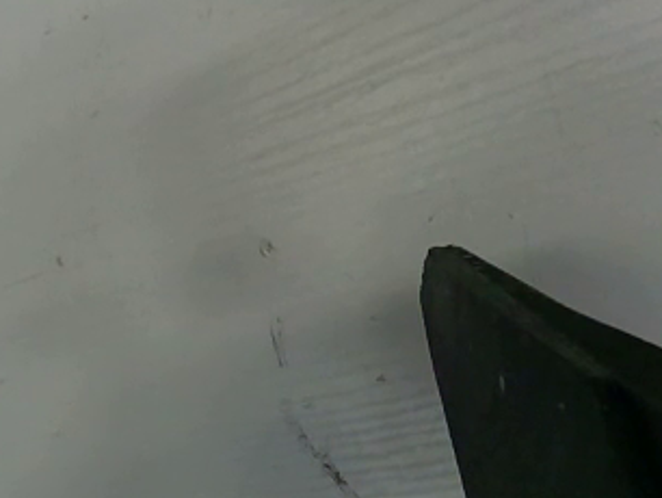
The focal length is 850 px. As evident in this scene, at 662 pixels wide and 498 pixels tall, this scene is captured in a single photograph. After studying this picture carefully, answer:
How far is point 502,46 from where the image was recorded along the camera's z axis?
18.3 cm

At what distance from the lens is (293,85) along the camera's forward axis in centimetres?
19.8

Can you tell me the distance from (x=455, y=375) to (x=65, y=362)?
126 millimetres

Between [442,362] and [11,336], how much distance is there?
0.449 feet

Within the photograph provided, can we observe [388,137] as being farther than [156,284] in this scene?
No

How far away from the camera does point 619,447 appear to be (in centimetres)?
8.7

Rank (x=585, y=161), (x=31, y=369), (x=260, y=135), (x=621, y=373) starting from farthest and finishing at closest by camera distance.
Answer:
(x=31, y=369), (x=260, y=135), (x=585, y=161), (x=621, y=373)

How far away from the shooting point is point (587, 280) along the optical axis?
184 mm

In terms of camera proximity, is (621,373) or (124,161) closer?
(621,373)

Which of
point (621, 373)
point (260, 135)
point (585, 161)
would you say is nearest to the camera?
point (621, 373)

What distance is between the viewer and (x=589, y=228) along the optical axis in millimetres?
182

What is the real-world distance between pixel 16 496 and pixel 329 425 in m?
0.098

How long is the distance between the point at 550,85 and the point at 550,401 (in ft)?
0.315

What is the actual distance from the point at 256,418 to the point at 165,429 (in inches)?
1.02

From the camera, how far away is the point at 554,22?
180 millimetres

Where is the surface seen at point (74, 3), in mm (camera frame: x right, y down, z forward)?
(-68, -65, 214)

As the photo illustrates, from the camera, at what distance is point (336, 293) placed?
20.0 cm

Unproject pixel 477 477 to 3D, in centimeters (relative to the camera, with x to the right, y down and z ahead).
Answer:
(2.0, 3.3, 13.0)

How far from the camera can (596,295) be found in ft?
0.602

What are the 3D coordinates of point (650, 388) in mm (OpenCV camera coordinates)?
(31, 13, 89)

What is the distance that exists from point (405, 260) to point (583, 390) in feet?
0.332

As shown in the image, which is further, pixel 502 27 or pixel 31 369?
pixel 31 369

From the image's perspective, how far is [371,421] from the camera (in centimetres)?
20.1
